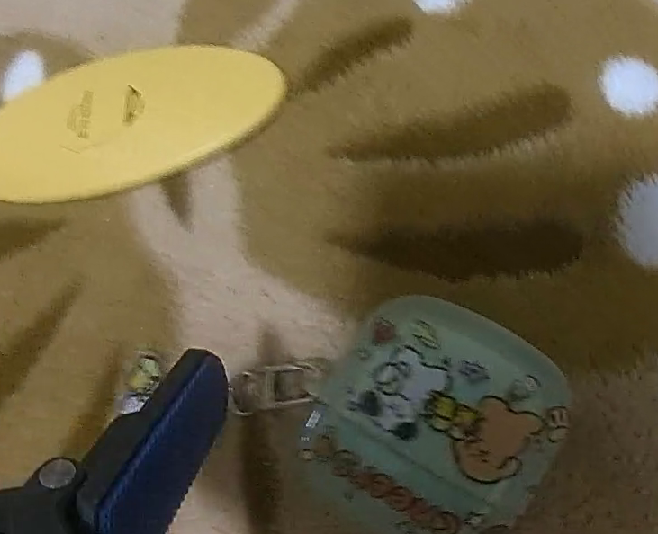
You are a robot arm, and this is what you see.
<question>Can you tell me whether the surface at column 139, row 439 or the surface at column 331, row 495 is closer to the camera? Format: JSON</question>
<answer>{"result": "surface at column 139, row 439"}</answer>
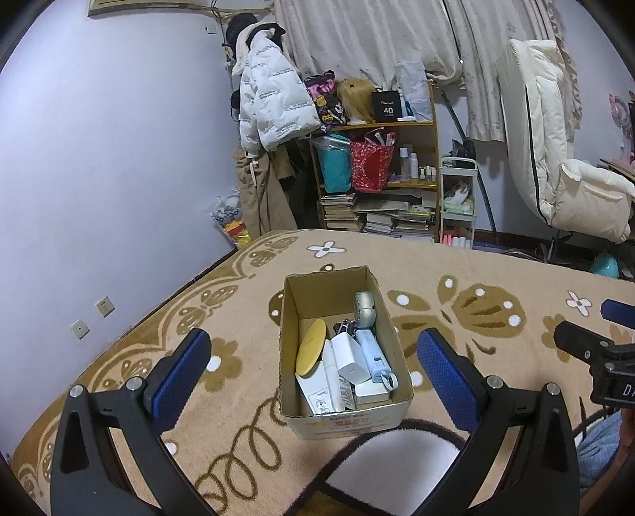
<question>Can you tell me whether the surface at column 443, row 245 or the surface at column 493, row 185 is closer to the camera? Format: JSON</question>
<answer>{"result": "surface at column 443, row 245"}</answer>
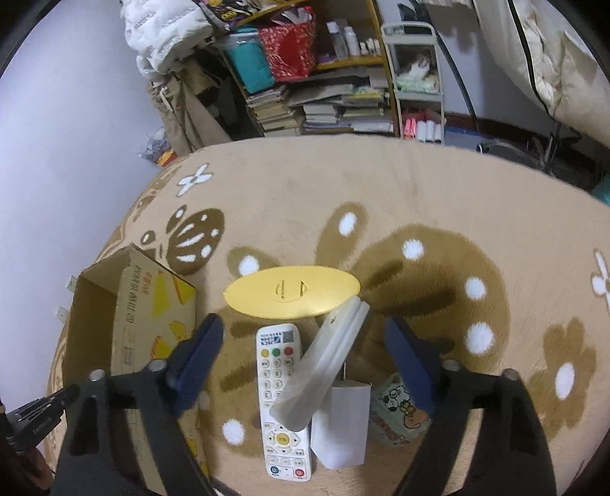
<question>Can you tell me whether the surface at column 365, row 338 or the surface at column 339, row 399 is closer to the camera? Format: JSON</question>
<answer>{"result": "surface at column 339, row 399"}</answer>
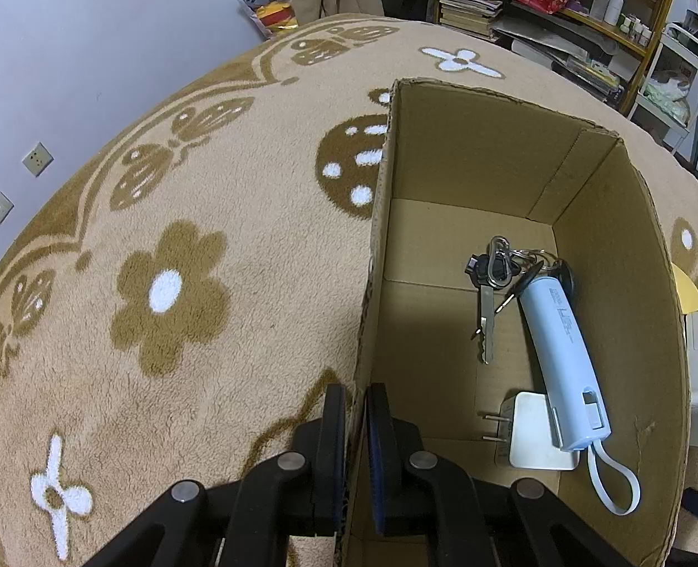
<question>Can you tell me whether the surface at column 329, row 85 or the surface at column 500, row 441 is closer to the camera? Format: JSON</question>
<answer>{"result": "surface at column 500, row 441"}</answer>
